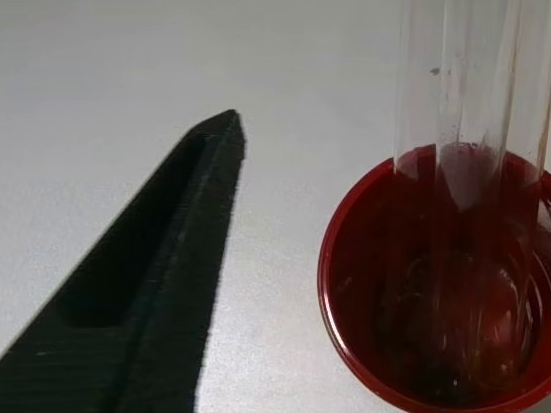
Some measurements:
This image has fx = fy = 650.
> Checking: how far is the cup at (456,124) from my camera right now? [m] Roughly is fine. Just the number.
0.18
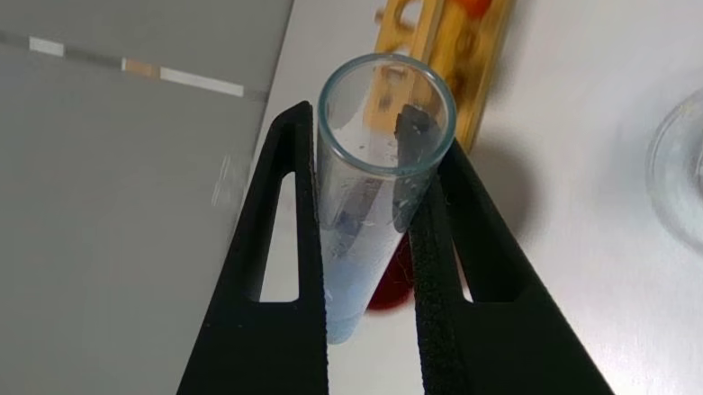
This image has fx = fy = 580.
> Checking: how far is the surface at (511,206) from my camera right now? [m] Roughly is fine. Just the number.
0.39
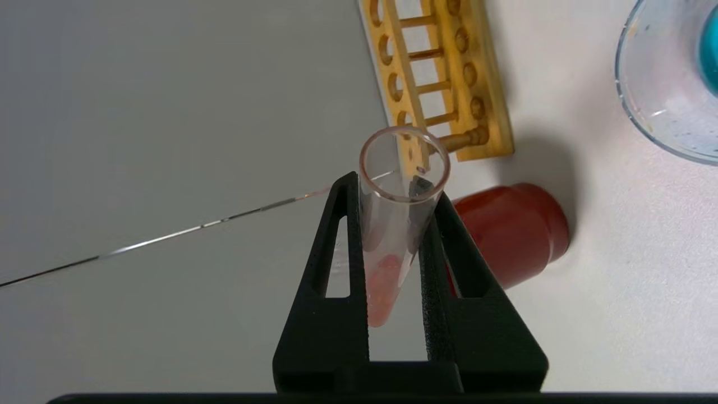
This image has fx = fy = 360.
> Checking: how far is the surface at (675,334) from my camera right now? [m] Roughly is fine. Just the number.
0.23
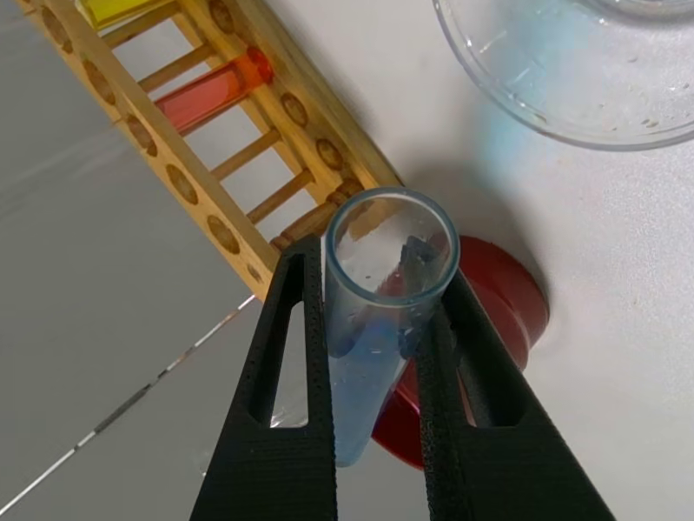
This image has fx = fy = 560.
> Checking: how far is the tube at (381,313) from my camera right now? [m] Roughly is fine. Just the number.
0.10
